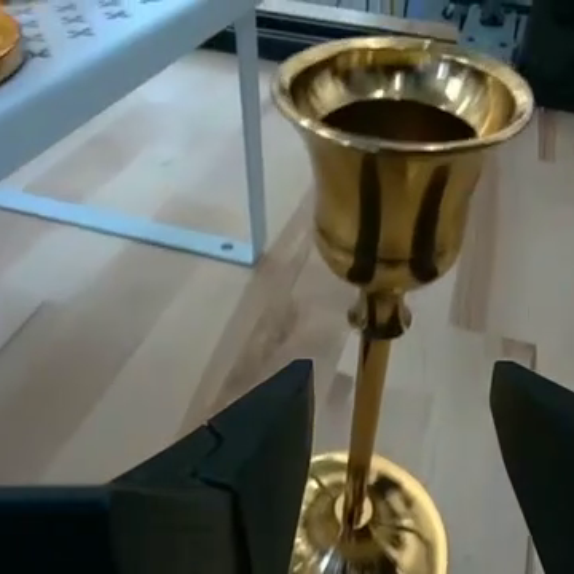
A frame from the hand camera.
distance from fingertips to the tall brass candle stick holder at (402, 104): 5.6 cm
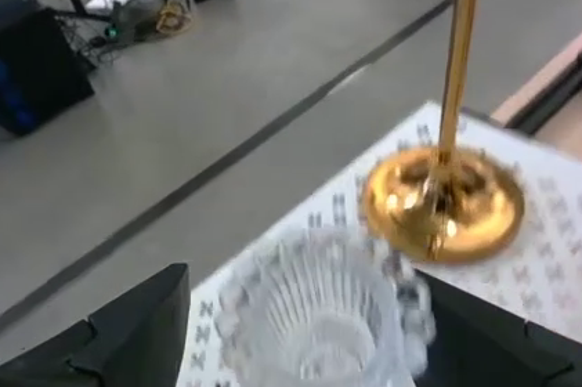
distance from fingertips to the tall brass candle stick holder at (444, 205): 10.4 cm
